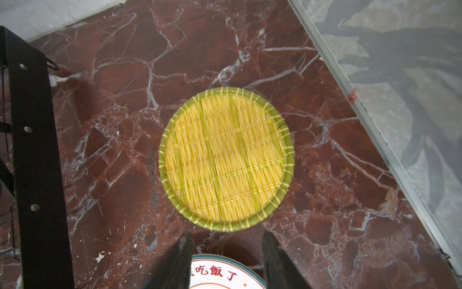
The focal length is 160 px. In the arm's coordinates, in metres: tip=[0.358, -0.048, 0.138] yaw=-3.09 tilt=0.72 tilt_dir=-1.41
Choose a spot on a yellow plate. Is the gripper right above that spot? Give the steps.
Yellow plate: at (226, 158)
Going straight down, the gripper lands at: (234, 212)
Gap right in the picture ≈ -0.013 m
Gap up in the picture ≈ 0.067 m
Picture right, in the arm's axes = (cos(yaw), sin(yaw)) = (cos(-3.09), sin(-3.09)) = (-0.999, -0.052)
Picture up, in the arm's axes = (-sin(yaw), cos(yaw)) = (0.052, -0.999)
Move = gap right × picture right + gap up × picture up = -0.013 × (-0.999, -0.052) + 0.067 × (0.052, -0.999) = (0.016, -0.066) m
Target = tip + move = (0.358, -0.048) + (0.016, -0.066) = (0.374, -0.114) m
Distance to move = √(0.016² + (-0.066)²) = 0.068 m
Lined up (within 0.02 m)? 0.068 ≥ 0.02, so no
